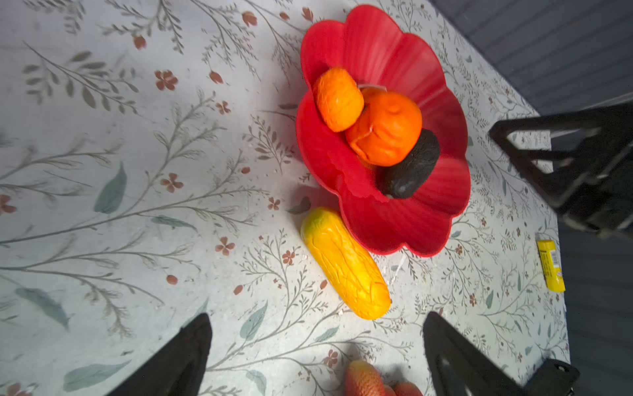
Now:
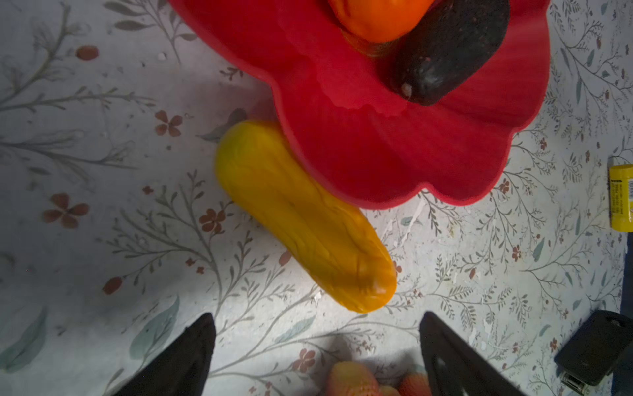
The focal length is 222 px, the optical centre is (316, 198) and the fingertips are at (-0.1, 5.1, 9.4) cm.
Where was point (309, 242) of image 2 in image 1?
[344, 271]
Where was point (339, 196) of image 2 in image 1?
[360, 246]
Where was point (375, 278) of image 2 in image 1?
[380, 295]
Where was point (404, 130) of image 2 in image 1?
[391, 211]
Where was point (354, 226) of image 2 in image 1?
[369, 264]
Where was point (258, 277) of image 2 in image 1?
[308, 294]
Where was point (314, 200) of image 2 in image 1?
[349, 248]
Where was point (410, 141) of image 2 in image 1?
[395, 217]
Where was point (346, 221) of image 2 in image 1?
[365, 261]
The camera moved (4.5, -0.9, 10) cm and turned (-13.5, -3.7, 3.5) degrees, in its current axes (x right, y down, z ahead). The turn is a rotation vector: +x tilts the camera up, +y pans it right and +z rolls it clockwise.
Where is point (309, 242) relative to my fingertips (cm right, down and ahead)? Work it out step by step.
Match in image 1: (344, 271)
Lens distortion: small
Without the rotation = (344, 271) rotated by (13.5, 3.7, -3.5) degrees = (360, 215)
Shift in x = 360 - 309 = 51 px
Pixels from centre = 360 - 316 = 44 px
Depth = (focal length × move right - pixels from centre × move ahead) / shift = (222 × 4.5 - 44 × 10) / 51 = (999 - 440) / 51 = 559 / 51 = 11.0 cm
Right of the camera ≈ -0.4 cm
Down from the camera ≈ 2.0 cm
Offset = (right, down, depth) - fingertips = (-0.4, 2.0, 11.0) - (-0.1, 5.1, 9.4) = (-0.3, -3.1, 1.6) cm
Between the fingers? no
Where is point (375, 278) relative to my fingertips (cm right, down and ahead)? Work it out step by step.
Match in image 1: (380, 295)
Lens distortion: small, but non-square pixels can throw off triangulation
Estimated depth ≈ 11.3 cm
Right of the camera ≈ 3.0 cm
Down from the camera ≈ 3.8 cm
Offset = (right, down, depth) - fingertips = (3.0, 3.8, 11.3) - (-0.1, 5.1, 9.4) = (3.1, -1.3, 1.9) cm
Between the fingers? no
